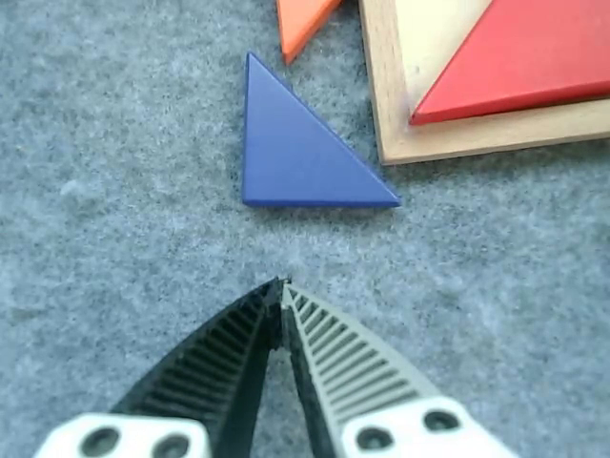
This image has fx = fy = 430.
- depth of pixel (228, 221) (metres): 0.14
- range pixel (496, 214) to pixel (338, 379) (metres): 0.08
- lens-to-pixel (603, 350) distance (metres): 0.13
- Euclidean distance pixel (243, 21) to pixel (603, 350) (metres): 0.15
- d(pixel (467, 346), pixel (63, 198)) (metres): 0.13
